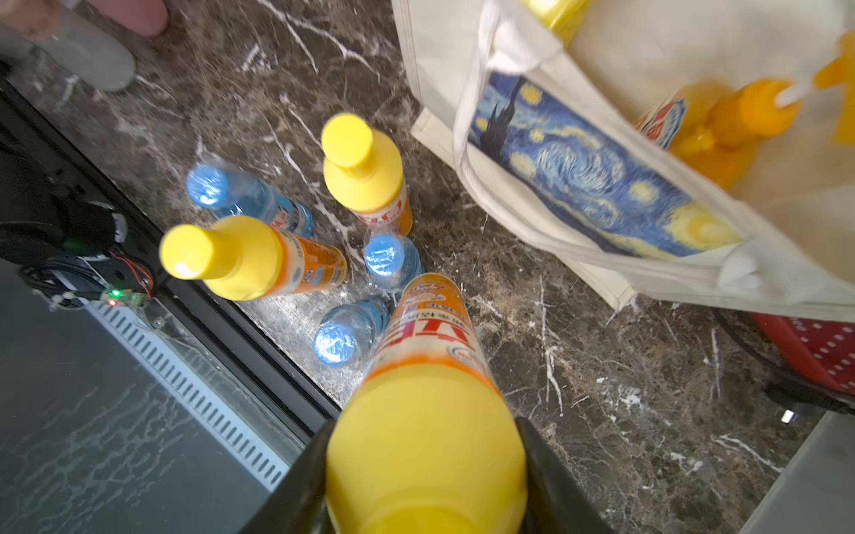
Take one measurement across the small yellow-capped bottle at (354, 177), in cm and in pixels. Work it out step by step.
Physical span ≈ 5.1 cm
Opposite edges: (326, 183), (402, 169)
Span in pixels = √((402 - 326)² + (183 - 169)²) = 77 px
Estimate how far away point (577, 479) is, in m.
0.389
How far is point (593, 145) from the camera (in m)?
0.227
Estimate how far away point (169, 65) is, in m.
0.405
